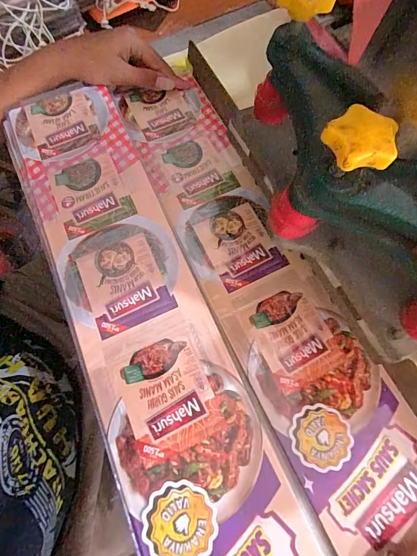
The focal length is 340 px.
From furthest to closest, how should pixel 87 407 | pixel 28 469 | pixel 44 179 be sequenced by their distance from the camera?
1. pixel 87 407
2. pixel 44 179
3. pixel 28 469

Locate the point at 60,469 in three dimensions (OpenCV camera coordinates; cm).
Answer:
(-15.0, 18.7, 36.3)

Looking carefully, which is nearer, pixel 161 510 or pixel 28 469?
pixel 161 510

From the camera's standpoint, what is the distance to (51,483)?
34.0 centimetres

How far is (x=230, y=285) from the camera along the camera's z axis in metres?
0.376

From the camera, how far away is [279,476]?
0.303 metres

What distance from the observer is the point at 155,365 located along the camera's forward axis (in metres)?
0.320

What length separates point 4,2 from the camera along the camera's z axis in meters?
0.384

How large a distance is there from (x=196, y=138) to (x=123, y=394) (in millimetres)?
312

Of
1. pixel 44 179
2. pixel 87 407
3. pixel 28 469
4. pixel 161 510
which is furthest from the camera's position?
pixel 87 407

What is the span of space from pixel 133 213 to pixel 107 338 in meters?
0.131

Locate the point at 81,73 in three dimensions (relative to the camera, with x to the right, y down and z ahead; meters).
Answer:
(-0.165, -0.265, 0.396)

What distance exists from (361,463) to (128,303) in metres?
0.253

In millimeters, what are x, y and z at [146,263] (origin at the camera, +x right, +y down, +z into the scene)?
(-65, -17, 346)

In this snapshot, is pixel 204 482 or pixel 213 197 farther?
pixel 213 197

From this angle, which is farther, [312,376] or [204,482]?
[312,376]

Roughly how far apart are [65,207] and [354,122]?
295mm

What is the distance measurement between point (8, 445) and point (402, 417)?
35.6 centimetres

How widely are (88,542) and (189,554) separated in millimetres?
203

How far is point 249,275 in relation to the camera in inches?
14.98

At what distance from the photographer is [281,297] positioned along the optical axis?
37.6 centimetres

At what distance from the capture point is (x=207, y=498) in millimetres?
295

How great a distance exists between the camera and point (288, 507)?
297 millimetres
